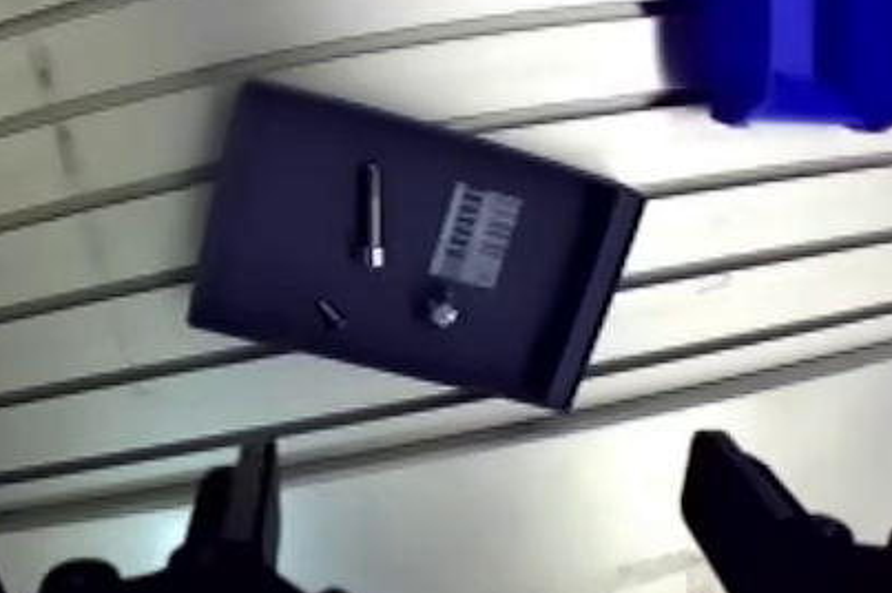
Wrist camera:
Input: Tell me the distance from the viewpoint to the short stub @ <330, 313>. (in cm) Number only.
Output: 44.1
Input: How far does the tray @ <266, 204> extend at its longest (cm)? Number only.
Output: 20.9
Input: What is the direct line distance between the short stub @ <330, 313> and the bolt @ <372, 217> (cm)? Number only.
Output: 5.5
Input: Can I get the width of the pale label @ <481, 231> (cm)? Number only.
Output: 3.5
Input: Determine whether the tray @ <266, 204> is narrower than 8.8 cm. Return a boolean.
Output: false
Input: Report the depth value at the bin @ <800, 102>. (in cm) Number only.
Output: 38.7
